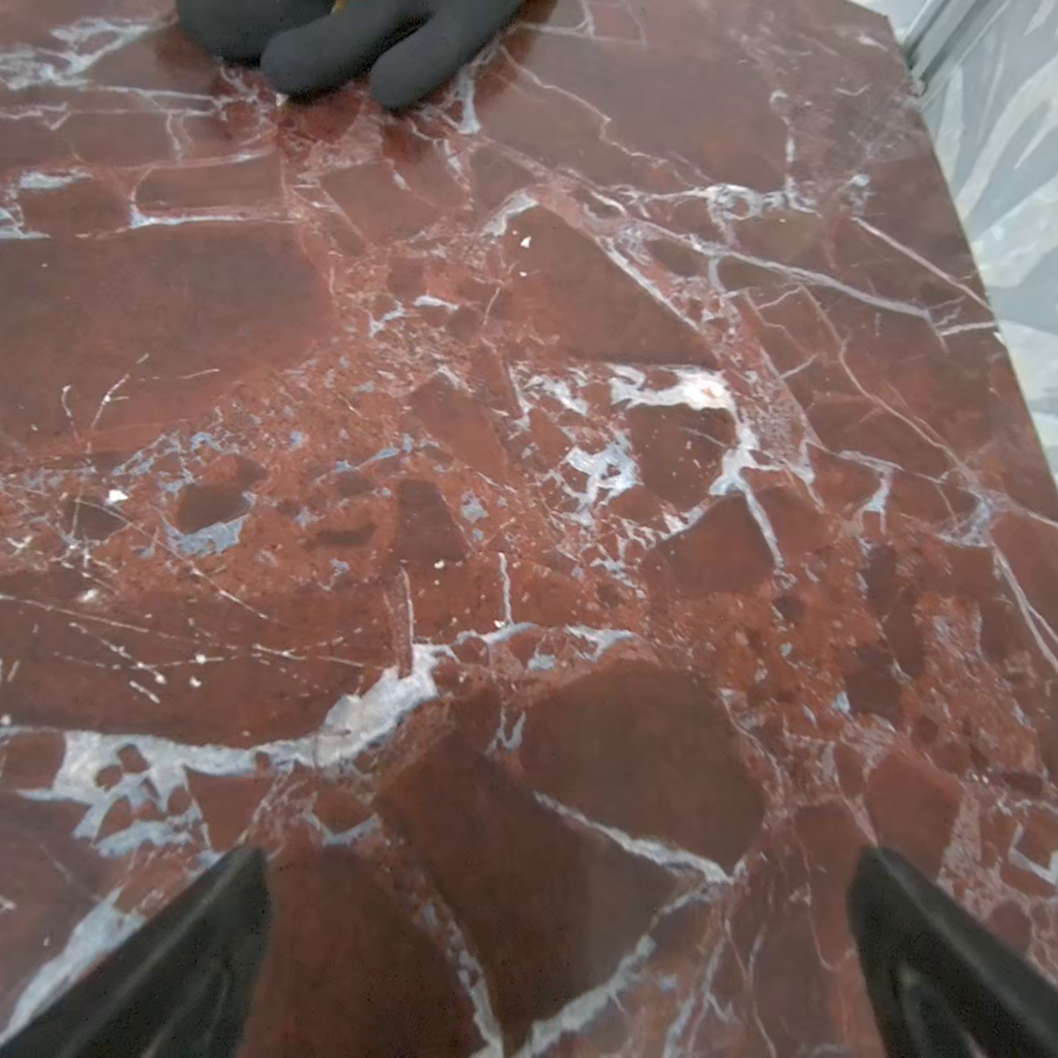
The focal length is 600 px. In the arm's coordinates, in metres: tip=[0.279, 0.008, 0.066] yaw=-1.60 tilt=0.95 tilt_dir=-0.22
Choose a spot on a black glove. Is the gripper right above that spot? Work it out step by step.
Black glove: pixel (408, 41)
Spot straight below the gripper: (496, 861)
Offset right in the image ≈ -0.053 m
Offset up in the image ≈ 0.264 m
Image right, in the arm's axes = (cos(yaw), sin(yaw)) = (cos(-1.60), sin(-1.60)) = (-0.029, -1.000)
Image up, in the arm's axes = (-sin(yaw), cos(yaw)) = (1.000, -0.029)
Move = offset right × image right + offset up × image up = -0.053 × (-0.029, -1.000) + 0.264 × (1.000, -0.029) = (0.266, 0.045) m
Target = tip + move = (0.279, 0.008) + (0.266, 0.045) = (0.545, 0.053) m
Distance to move = √(0.266² + 0.045²) = 0.270 m
Lined up (within 0.02 m)? 0.270 ≥ 0.02, so no
